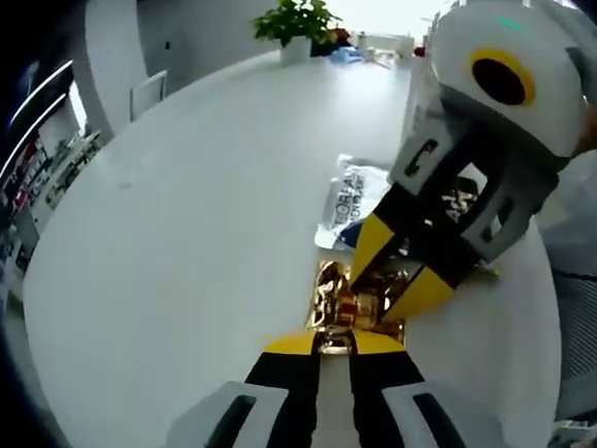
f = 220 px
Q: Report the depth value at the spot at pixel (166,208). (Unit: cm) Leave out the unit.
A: 21.9
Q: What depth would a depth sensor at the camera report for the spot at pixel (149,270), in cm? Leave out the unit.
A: 16.9
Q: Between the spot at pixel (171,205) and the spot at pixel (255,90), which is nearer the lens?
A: spot at pixel (171,205)
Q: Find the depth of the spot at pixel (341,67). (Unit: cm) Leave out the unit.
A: 59.6
